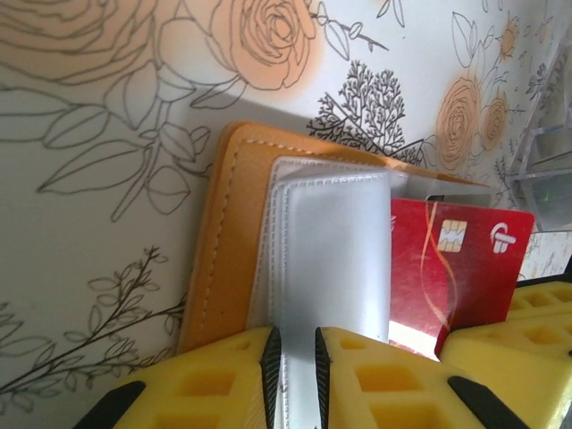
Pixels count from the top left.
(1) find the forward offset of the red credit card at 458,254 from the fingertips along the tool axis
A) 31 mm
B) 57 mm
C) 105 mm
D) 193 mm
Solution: A
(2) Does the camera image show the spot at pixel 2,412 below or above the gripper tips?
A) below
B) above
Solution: A
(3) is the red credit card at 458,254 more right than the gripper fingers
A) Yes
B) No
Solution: A
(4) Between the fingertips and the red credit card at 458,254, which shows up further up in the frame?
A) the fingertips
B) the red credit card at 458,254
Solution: B
